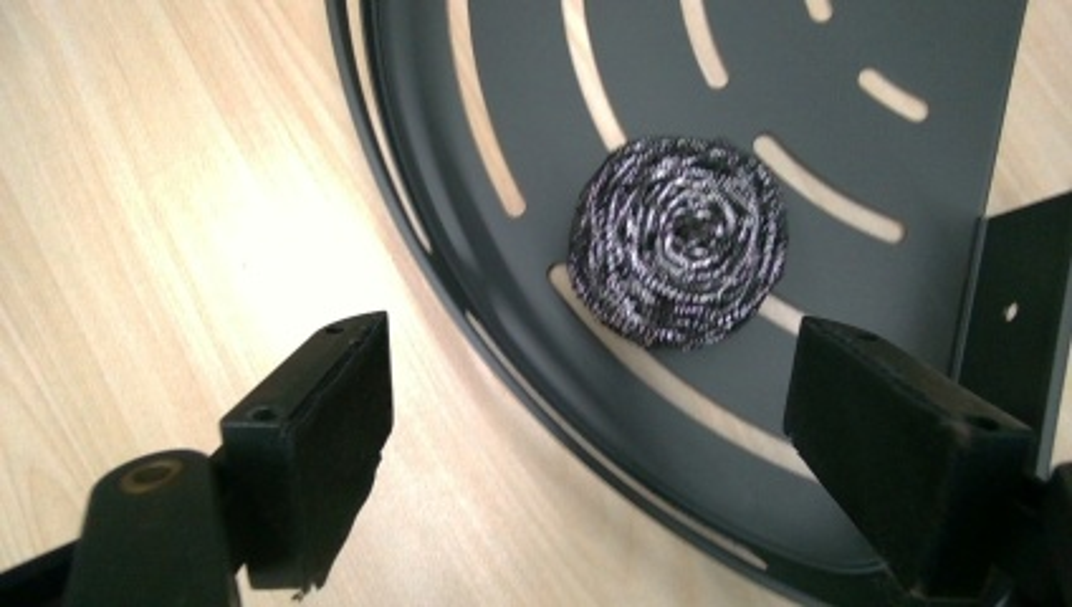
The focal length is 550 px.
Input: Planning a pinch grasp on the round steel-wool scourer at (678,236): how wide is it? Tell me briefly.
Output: Approximately 5.7 cm.
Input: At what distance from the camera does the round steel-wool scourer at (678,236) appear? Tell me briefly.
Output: Estimated at 14.3 cm.
